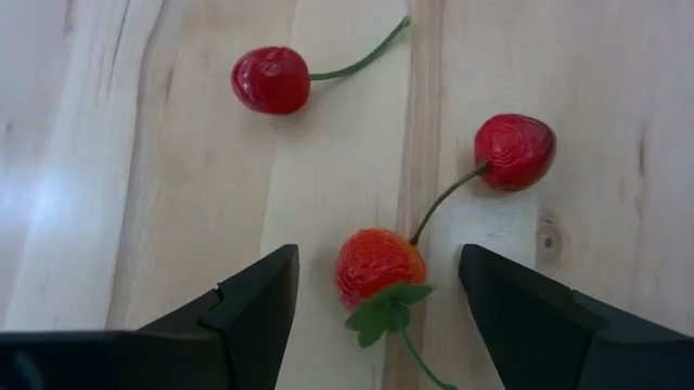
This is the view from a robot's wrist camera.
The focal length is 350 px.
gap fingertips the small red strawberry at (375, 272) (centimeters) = 1.4
